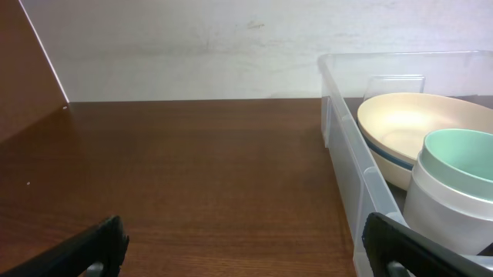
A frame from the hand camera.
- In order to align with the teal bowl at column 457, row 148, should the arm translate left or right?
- Right
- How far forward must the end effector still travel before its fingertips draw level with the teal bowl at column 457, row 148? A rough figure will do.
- About 0.13 metres
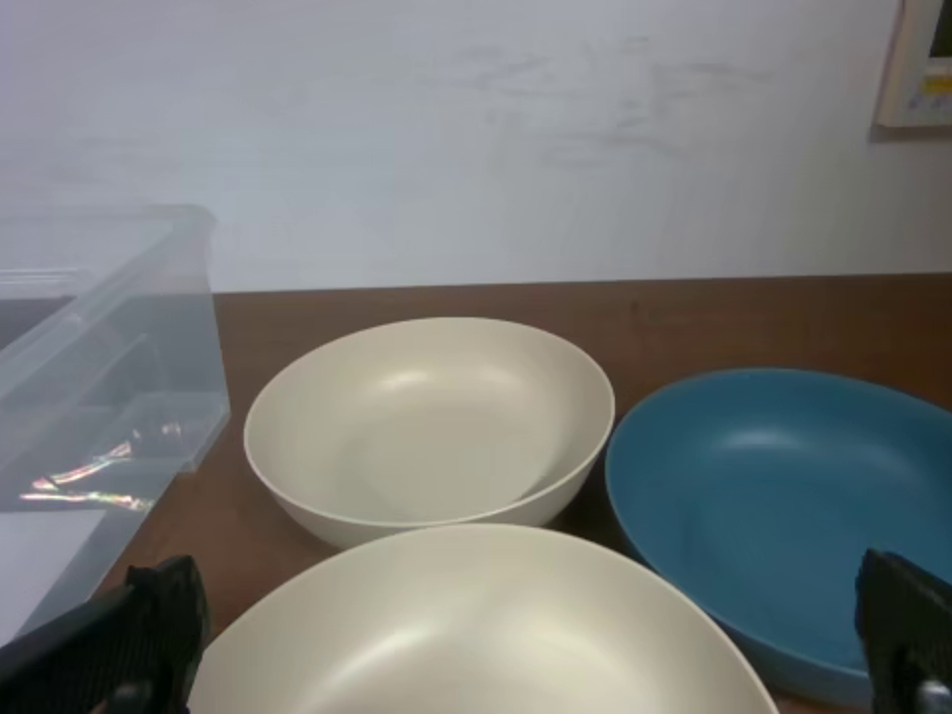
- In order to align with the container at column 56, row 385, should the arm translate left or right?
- Left
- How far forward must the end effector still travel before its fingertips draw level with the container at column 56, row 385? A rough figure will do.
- About 0.18 metres
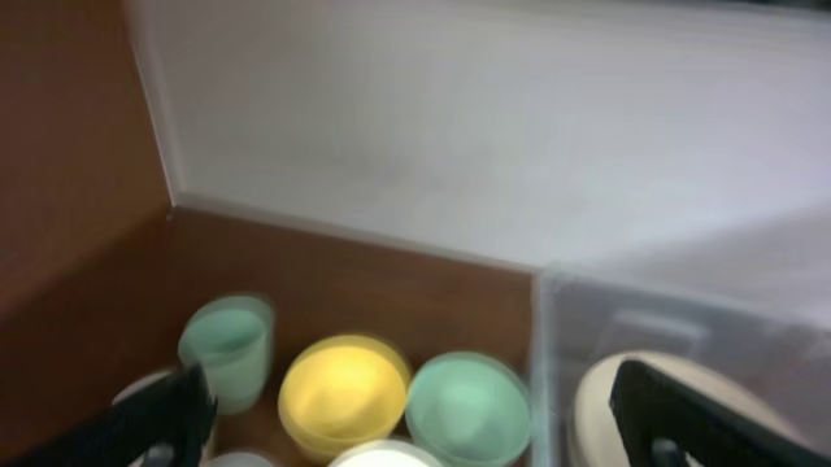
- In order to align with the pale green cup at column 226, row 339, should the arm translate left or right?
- Left
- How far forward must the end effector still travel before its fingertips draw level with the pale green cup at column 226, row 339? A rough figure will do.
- About 0.27 metres
